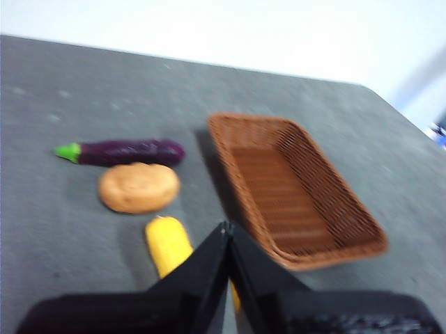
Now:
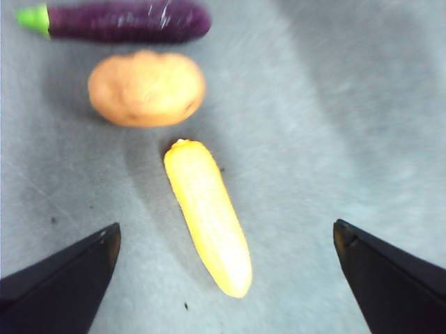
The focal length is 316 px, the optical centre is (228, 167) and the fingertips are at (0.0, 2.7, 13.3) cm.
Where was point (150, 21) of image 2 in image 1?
[144, 150]
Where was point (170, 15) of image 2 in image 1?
[157, 147]
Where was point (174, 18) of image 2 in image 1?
[160, 149]
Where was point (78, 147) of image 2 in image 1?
[83, 227]
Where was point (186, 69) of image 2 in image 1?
[166, 171]
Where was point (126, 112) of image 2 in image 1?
[123, 196]
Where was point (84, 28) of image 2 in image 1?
[100, 155]
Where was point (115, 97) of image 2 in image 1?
[116, 186]
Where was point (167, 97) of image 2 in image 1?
[152, 186]
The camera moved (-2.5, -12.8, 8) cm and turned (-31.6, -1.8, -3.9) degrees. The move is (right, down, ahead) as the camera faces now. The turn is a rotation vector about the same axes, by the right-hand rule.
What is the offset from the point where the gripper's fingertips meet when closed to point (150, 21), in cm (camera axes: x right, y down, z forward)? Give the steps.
Match in image 1: (144, 150)
Lens distortion: small
Without the rotation = (144, 150) rotated by (31.6, 1.8, 3.9) degrees = (146, -58)
Parallax in y = -58 - 21 = -79 px
Pixels from centre = -58 - 167 = -225 px
Depth = (focal length · move down - pixels from centre · move ahead) / parallax = (316 · (-12.8) - (-225) · 8) / (-79) = (-4044.8 - (-1800)) / (-79) = -2244.8 / (-79) = 28.4 cm
Right of the camera = (x - centre x) · depth / focal length = (150 - 228) · 28.4 / 316 = -7.0 cm
Down from the camera = (y - centre y) · depth / focal length = (21 - 167) · 28.4 / 316 = -13.1 cm
From the fingertips = (right, down, depth) - fingertips = (-7.0, -13.1, 28.4) - (0.0, 2.7, 13.3) = (-7.0, -15.8, 15.1) cm
Between the fingers? no
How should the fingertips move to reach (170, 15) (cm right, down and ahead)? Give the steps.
Match in image 1: (157, 147)
Lens distortion: small
Without the rotation = (157, 147) rotated by (31.6, 1.8, 3.9) degrees = (162, -61)
Parallax in y = -61 - 15 = -76 px
Pixels from centre = -61 - 167 = -228 px
Depth = (focal length · move down - pixels from centre · move ahead) / parallax = (316 · (-12.8) - (-228) · 8) / (-76) = (-4044.8 - (-1824)) / (-76) = -2220.8 / (-76) = 29.2 cm
Right of the camera = (x - centre x) · depth / focal length = (170 - 228) · 29.2 / 316 = -5.4 cm
Down from the camera = (y - centre y) · depth / focal length = (15 - 167) · 29.2 / 316 = -14.0 cm
From the fingertips = (right, down, depth) - fingertips = (-5.4, -14.0, 29.2) - (0.0, 2.7, 13.3) = (-5.4, -16.7, 15.9) cm
Between the fingers? no
